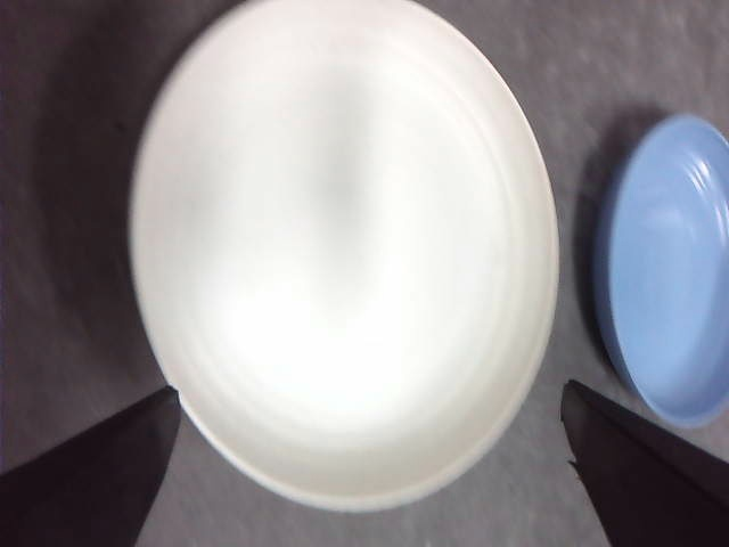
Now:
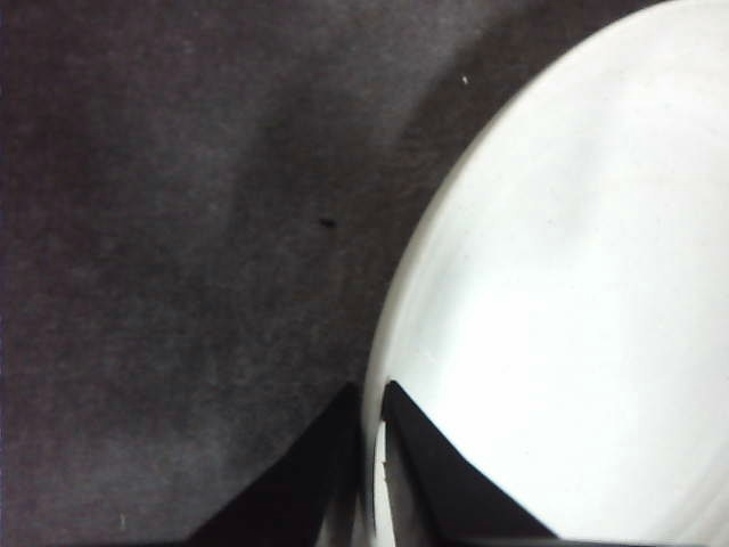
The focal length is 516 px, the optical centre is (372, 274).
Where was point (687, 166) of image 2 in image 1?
[386, 111]
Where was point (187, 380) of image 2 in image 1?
[19, 228]
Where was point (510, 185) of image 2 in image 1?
[254, 110]
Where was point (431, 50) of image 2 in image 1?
[186, 24]
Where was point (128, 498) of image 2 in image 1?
out of view
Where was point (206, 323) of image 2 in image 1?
[32, 188]
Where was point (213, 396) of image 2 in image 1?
[40, 242]
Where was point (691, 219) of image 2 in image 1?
[398, 147]
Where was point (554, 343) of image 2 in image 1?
[307, 222]
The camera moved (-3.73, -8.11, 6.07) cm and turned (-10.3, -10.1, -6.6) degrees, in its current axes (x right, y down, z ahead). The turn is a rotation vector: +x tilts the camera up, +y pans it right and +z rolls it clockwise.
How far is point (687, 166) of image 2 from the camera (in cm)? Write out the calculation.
Same point in image 1: (386, 111)
Lens distortion: small
Corrected for the turn = (386, 111) rotated by (10.3, 10.1, 6.6) degrees = (510, 4)
Parallax in x = 510 - 687 = -177 px
Pixels from centre = 510 - 372 = 138 px
Depth = (focal length * move right - pixels from centre * move ahead) / parallax = (516 * (-3.73) - 138 * 6.07) / (-177) = (-1924.68 - 837.66) / (-177) = -2762.34 / (-177) = 15.6 cm
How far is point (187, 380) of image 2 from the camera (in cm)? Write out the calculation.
Same point in image 1: (19, 228)
Lens distortion: small
Corrected for the turn = (19, 228) rotated by (10.3, 10.1, 6.6) degrees = (141, 108)
Parallax in y = 108 - 380 = -272 px
Pixels from centre = 108 - 274 = -166 px
Depth = (focal length * move down - pixels from centre * move ahead) / parallax = (516 * (-8.11) - (-166) * 6.07) / (-272) = (-4184.76 - (-1007.62)) / (-272) = -3177.14 / (-272) = 11.7 cm
